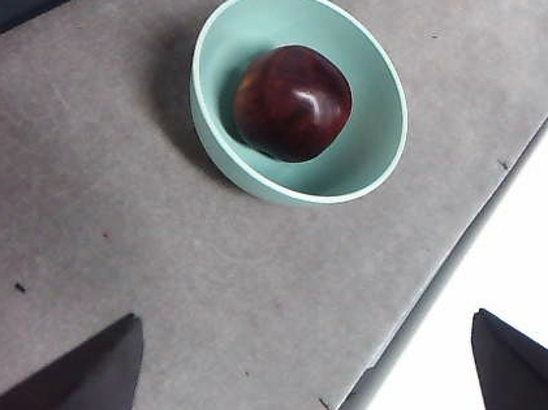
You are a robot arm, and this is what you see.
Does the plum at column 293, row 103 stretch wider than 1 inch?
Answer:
yes
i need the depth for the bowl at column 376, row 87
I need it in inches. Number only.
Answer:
13.3
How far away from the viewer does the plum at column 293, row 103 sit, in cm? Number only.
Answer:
29.6
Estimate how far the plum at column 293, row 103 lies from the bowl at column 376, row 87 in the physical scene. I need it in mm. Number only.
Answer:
64
